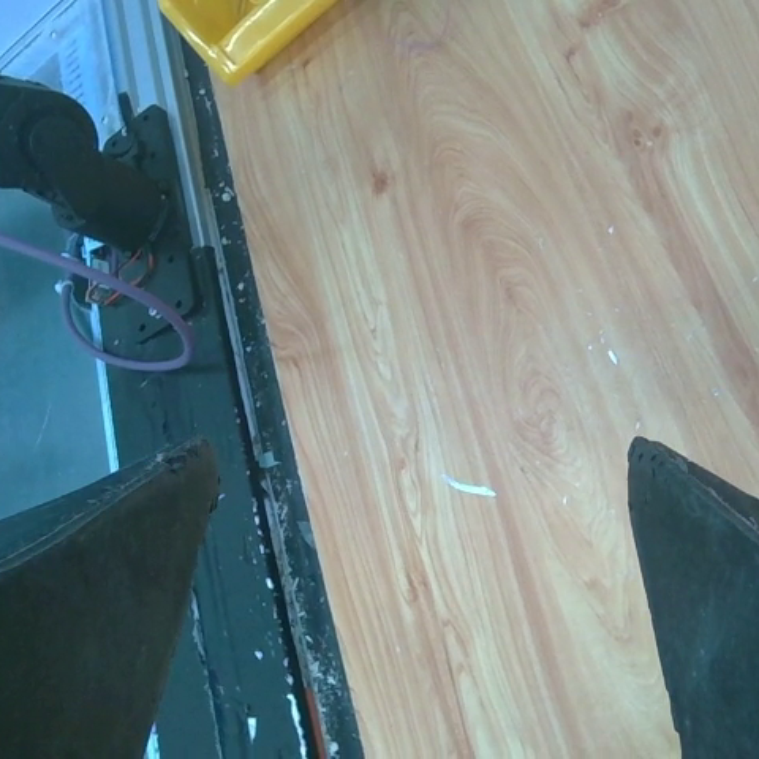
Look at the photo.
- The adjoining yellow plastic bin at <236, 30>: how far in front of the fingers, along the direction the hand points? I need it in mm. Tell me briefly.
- About 412 millimetres, forward only.
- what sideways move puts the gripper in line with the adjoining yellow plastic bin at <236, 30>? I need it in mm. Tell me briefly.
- Roughly 141 millimetres left.
